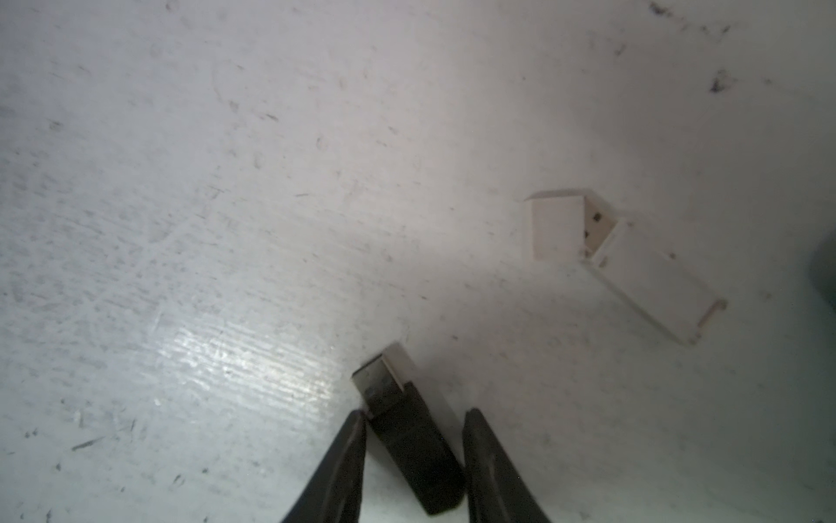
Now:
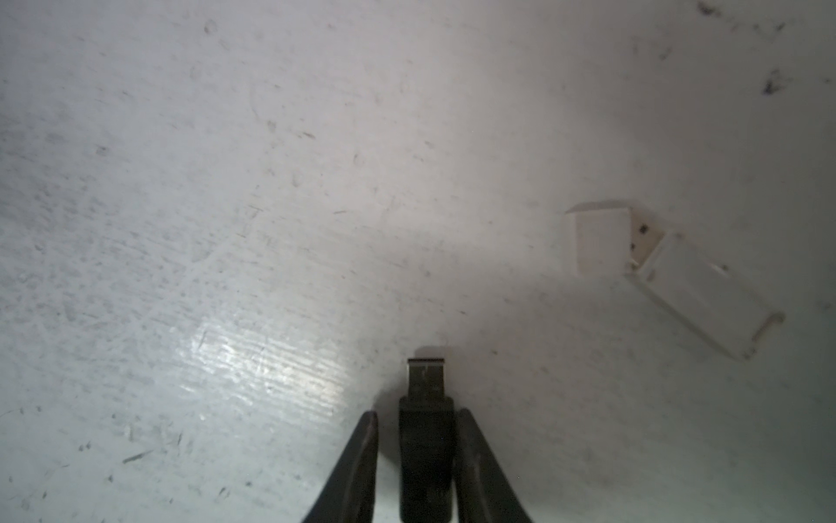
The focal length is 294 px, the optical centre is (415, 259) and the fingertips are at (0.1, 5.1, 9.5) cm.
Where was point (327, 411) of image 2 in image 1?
[286, 396]
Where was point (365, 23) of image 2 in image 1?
[330, 12]
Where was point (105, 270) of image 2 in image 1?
[56, 250]
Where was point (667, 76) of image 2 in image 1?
[622, 72]
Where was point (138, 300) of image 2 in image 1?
[91, 281]
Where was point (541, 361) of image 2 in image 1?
[500, 347]
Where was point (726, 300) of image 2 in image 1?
[672, 287]
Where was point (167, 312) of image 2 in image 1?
[122, 293]
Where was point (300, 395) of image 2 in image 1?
[259, 380]
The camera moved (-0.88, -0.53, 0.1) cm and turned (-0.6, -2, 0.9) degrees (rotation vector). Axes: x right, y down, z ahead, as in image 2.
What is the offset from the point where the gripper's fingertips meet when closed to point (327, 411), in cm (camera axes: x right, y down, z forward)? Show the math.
Match in image 1: (286, 396)
Lens distortion: small
Corrected for the turn = (286, 396) rotated by (0.6, 2, -0.9) degrees = (301, 392)
Disparity in x = 301 - 327 = -26 px
Pixels from centre = 301 - 415 = -114 px
Depth = (focal length × move right - pixels from centre × move ahead) / disparity = (294 × (-0.88) - (-114) × 0.1) / (-26) = (-258.72 - (-11.4)) / (-26) = -247.32 / (-26) = 9.5 cm
Right of the camera ≈ -2.9 cm
Down from the camera ≈ 4.6 cm
Offset = (right, down, depth) - fingertips = (-2.9, 4.6, 9.5) - (0.1, 5.1, 9.5) = (-3.0, -0.5, 0.0) cm
Would closing now pinch that exact spot? maybe
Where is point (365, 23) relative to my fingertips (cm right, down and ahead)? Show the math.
Match in image 1: (330, 12)
Lens distortion: small
Corrected for the turn = (330, 12) rotated by (0.6, 2, -0.9) degrees = (336, 10)
Disparity in x = 336 - 365 = -29 px
Pixels from centre = 336 - 415 = -79 px
Depth = (focal length × move right - pixels from centre × move ahead) / disparity = (294 × (-0.88) - (-79) × 0.1) / (-29) = (-258.72 - (-7.9)) / (-29) = -250.82 / (-29) = 8.6 cm
Right of the camera ≈ -1.5 cm
Down from the camera ≈ -6.5 cm
Offset = (right, down, depth) - fingertips = (-1.5, -6.5, 8.6) - (0.1, 5.1, 9.5) = (-1.6, -11.6, -0.9) cm
Would closing now pinch that exact spot? no
